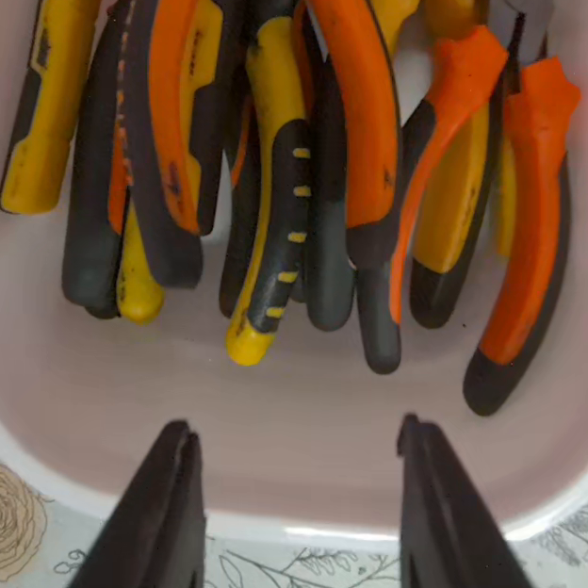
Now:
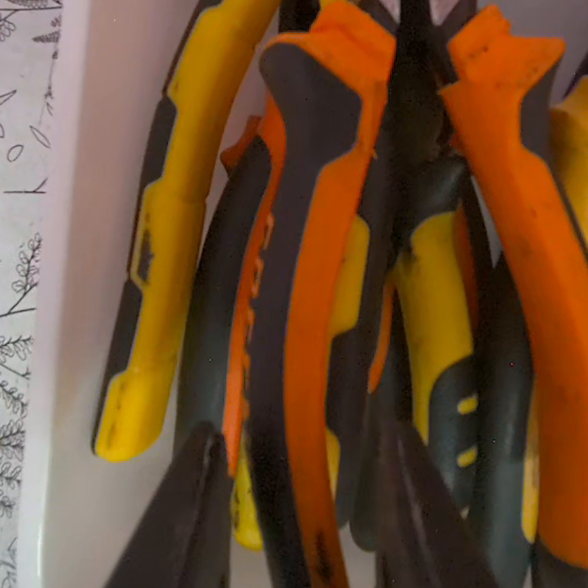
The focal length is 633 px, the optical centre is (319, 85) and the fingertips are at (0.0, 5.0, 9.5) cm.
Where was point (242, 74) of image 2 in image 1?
out of view
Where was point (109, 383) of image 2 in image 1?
[13, 149]
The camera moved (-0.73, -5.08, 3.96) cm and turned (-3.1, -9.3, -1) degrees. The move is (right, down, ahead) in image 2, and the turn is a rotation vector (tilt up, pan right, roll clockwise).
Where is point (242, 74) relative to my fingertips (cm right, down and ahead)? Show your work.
Same point in image 1: out of view, so can't triangulate
Depth by eye ≈ 13.9 cm
Right of the camera = (x - centre x) · depth / focal length = (242 - 319) · 13.9 / 633 = -1.7 cm
Down from the camera = (y - centre y) · depth / focal length = (74 - 85) · 13.9 / 633 = -0.2 cm
From the fingertips = (right, down, depth) - fingertips = (-1.7, -0.2, 13.9) - (0.0, 5.0, 9.5) = (-1.7, -5.2, 4.4) cm
Would the fingertips close on that exact spot? no
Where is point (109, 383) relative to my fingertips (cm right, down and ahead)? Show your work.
Same point in image 1: (13, 149)
Lens distortion: small
Corrected for the turn = (13, 149) rotated by (3.1, 9.3, 1) degrees = (132, 108)
Parallax in y = 108 - 383 = -275 px
Pixels from centre = 108 - 85 = 23 px
Depth = (focal length · move down - pixels from centre · move ahead) / parallax = (633 · (-5.08) - 23 · 3.96) / (-275) = (-3215.64 - 91.08) / (-275) = -3306.72 / (-275) = 12.0 cm
Right of the camera ≈ -4.0 cm
Down from the camera ≈ 5.3 cm
From the fingertips = (right, down, depth) - fingertips = (-4.0, 5.3, 12.0) - (0.0, 5.0, 9.5) = (-4.0, 0.3, 2.5) cm
Would the fingertips close on that exact spot? no
